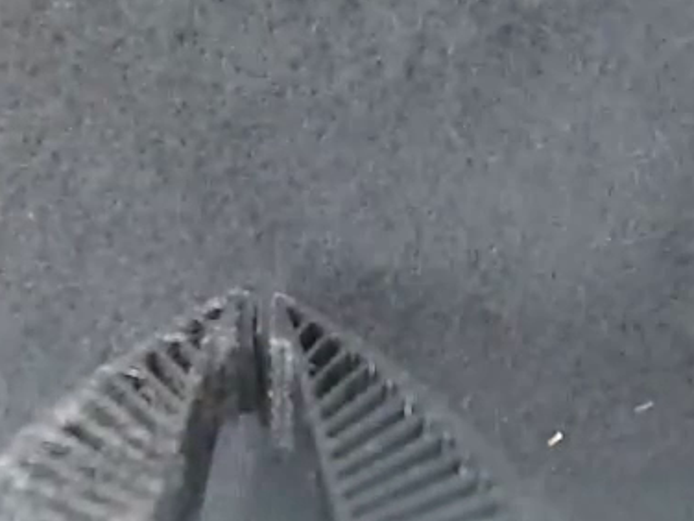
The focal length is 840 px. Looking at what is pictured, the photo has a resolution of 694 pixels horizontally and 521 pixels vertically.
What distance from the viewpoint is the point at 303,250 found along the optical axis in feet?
0.454

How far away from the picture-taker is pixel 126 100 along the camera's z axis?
137 mm

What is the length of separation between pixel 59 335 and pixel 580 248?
3.40 inches

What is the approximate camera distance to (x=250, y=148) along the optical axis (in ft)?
0.452

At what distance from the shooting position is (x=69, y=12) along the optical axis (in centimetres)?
13.6

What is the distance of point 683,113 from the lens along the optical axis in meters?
0.142

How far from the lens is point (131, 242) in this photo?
0.137 metres

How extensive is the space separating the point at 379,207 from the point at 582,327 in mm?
38

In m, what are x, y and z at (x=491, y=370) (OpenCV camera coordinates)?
(0.024, 0.018, 0.140)

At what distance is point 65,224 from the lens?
0.447ft

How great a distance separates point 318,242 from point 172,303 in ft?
0.085

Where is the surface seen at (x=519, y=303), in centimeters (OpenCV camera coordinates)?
(2.8, 0.7, 14.0)

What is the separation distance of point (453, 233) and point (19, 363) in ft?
0.242

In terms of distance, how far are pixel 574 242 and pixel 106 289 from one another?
78 mm

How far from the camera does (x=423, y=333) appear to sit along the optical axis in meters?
0.140

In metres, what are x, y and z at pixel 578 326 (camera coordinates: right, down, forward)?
(0.038, 0.011, 0.141)

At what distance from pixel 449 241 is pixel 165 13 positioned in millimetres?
61

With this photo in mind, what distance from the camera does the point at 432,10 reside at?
139mm
